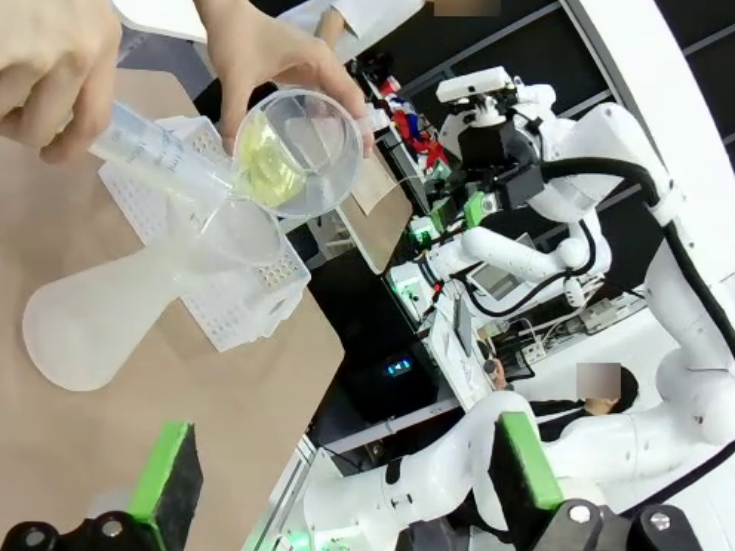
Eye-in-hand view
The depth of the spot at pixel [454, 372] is 1.91m.
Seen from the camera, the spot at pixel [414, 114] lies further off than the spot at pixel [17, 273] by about 3.39m.
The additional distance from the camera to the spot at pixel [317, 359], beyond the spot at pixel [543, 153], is 0.22m.
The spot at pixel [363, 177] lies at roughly 2.07m from the camera.
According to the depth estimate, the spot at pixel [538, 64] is 4.19m from the camera.
